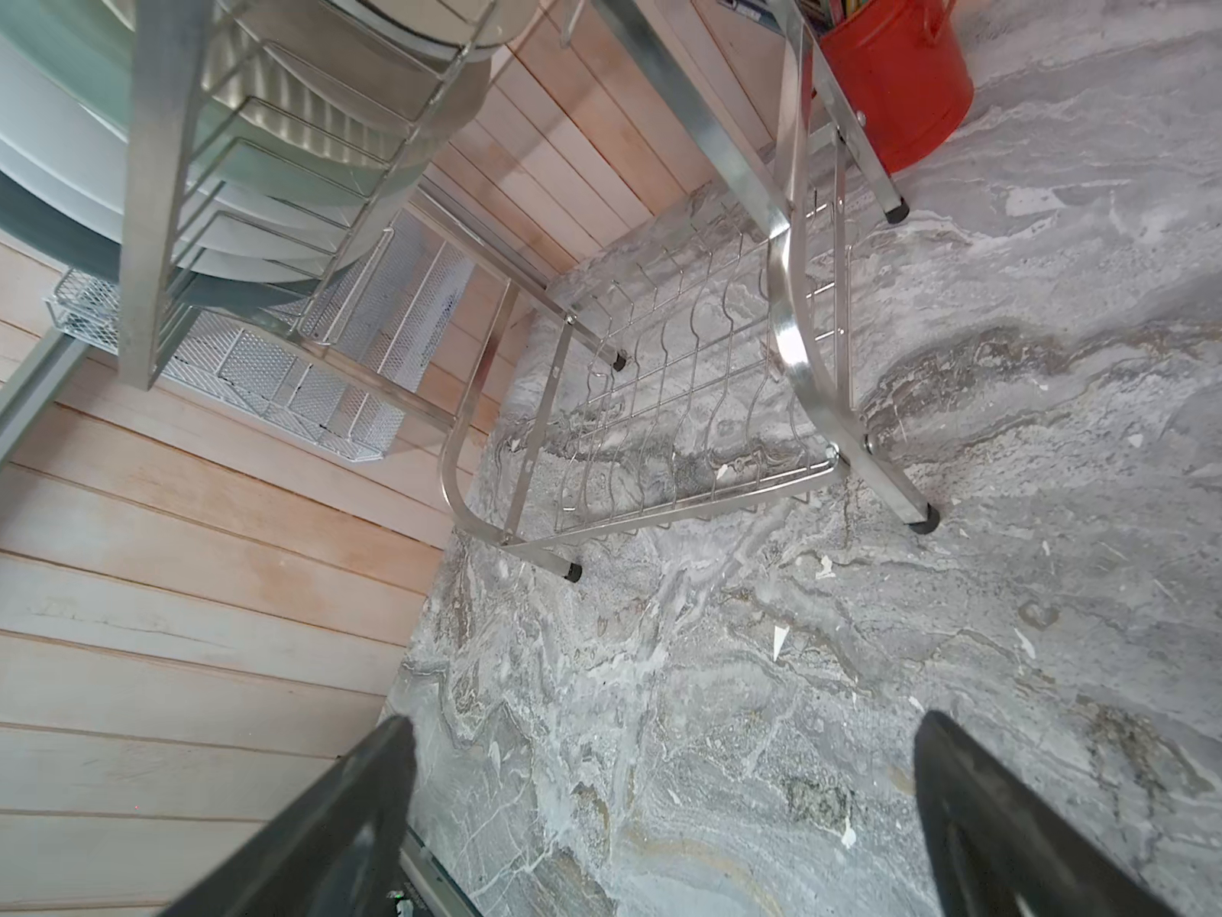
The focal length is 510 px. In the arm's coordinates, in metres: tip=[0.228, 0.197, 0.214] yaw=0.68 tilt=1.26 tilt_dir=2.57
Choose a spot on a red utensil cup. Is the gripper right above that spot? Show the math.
Red utensil cup: pixel (889, 80)
Going straight down, the gripper lands at: (994, 813)
Error right in the picture ~ 0.099 m (measured parallel to the ground, though from here the point appears left of the landing spot)
Error up in the picture ~ 0.384 m
Picture right, in the arm's axes = (cos(yaw), sin(yaw)) = (cos(0.68), sin(0.68)) = (0.778, 0.629)
Picture up, in the arm's axes = (-sin(yaw), cos(yaw)) = (-0.629, 0.778)
Move = error right * picture right + error up * picture up = 0.099 * (0.778, 0.629) + 0.384 * (-0.629, 0.778) = (-0.165, 0.361) m
Goal = tip + move = (0.228, 0.197) + (-0.165, 0.361) = (0.063, 0.558) m
Length of the move = sqrt((-0.165)**2 + 0.361**2) = 0.397 m
Lined up (within 0.02 m)? 0.397 >= 0.02, so no
